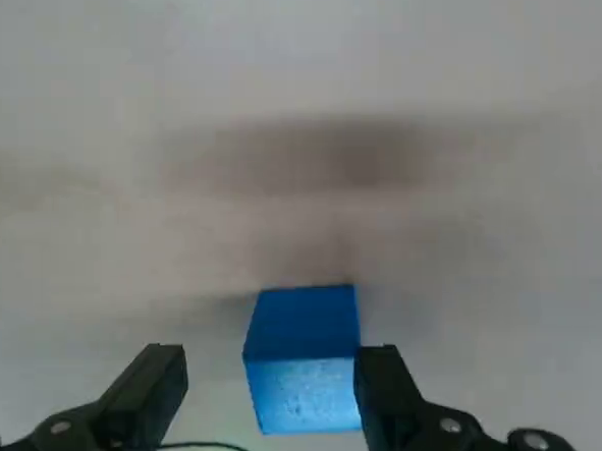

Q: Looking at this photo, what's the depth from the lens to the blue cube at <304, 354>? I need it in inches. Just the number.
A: 6.2
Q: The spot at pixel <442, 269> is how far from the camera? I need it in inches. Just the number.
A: 7.7
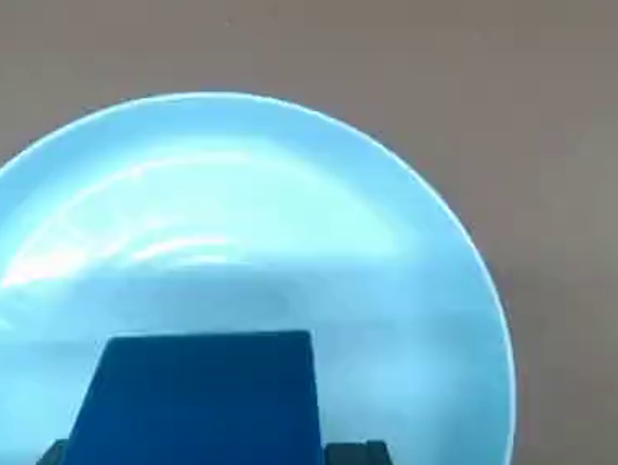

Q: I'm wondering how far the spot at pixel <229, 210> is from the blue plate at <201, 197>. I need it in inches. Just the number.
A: 0.4
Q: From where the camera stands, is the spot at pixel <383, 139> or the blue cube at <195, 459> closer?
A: blue cube at <195, 459>
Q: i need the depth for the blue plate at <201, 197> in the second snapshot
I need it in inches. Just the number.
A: 8.0
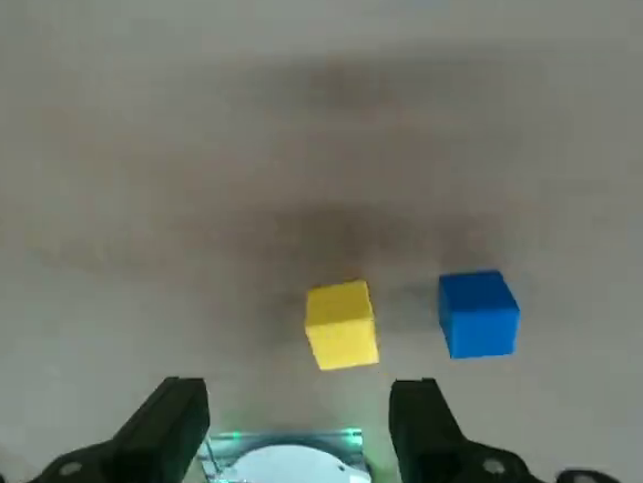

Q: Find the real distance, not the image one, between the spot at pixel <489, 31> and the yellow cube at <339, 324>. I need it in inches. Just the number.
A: 8.6
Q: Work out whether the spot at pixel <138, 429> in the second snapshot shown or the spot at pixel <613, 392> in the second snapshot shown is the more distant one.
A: spot at pixel <613, 392> in the second snapshot shown
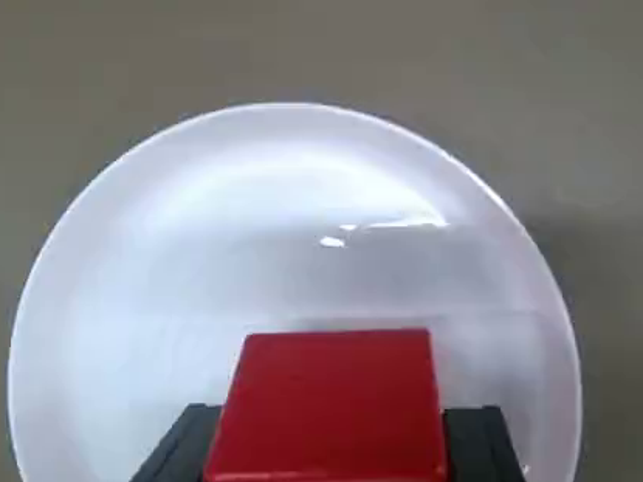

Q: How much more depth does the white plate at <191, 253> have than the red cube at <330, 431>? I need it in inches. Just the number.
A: 3.3
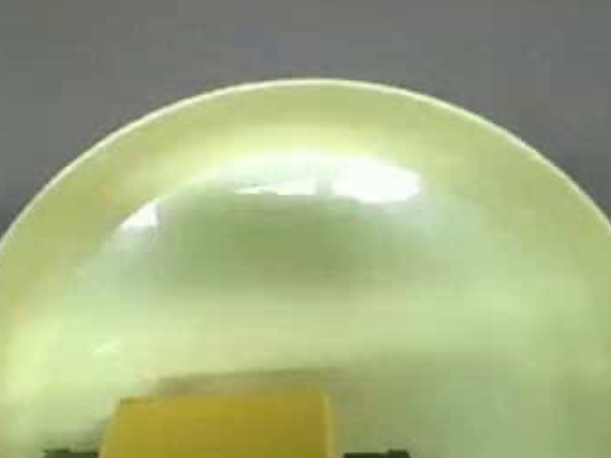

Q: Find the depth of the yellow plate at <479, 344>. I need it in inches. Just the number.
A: 7.3
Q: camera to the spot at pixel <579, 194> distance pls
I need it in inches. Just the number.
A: 6.9
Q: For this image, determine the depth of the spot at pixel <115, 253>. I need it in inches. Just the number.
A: 7.1
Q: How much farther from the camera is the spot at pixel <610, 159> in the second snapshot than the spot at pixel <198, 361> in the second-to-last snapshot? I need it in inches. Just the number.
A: 1.3
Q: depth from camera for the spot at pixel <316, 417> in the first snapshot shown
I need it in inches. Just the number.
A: 6.7
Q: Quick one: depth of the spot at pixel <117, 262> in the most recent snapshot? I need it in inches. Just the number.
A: 7.1
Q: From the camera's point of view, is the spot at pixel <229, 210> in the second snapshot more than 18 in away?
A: No
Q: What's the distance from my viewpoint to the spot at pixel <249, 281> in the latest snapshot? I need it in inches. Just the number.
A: 7.2
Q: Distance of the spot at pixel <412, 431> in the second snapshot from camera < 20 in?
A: Yes
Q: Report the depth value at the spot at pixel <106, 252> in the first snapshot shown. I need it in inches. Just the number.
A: 7.8
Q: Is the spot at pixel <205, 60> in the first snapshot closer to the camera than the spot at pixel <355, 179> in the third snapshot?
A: Yes
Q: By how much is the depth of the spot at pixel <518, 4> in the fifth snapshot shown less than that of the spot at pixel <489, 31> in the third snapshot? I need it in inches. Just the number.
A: 2.9
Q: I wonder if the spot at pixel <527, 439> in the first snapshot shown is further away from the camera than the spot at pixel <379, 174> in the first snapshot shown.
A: No
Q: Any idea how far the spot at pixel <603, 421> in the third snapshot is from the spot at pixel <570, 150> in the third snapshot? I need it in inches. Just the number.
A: 13.1
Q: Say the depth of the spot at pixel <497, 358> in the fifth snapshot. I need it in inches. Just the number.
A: 7.3
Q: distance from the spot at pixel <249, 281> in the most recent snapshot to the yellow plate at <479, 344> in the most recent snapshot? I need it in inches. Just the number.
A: 2.5
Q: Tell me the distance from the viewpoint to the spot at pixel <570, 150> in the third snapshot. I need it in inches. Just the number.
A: 11.8
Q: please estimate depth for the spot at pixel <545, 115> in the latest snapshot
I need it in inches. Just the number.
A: 7.5
